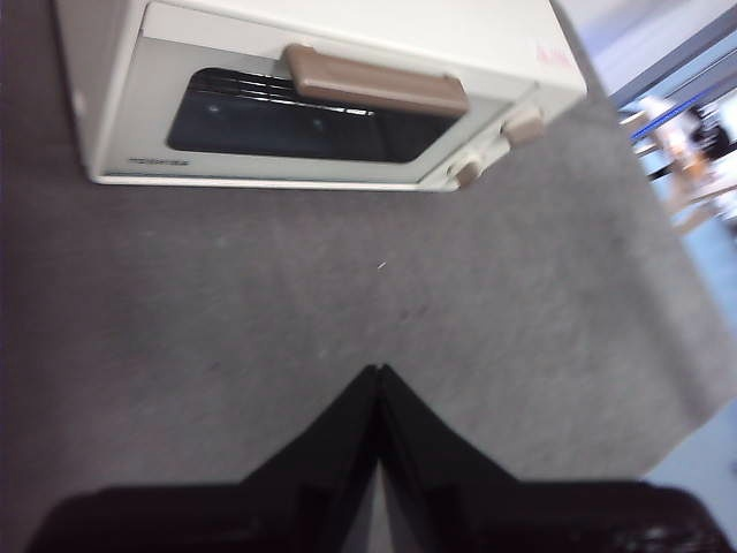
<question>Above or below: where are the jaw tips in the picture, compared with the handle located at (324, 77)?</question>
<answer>below</answer>
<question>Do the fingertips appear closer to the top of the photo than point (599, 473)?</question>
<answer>yes</answer>
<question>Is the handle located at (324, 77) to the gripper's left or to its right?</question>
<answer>left</answer>
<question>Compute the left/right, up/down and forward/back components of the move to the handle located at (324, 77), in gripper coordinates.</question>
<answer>0.031 metres to the left / 0.073 metres up / 0.216 metres forward</answer>
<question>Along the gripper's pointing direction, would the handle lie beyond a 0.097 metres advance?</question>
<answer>yes</answer>
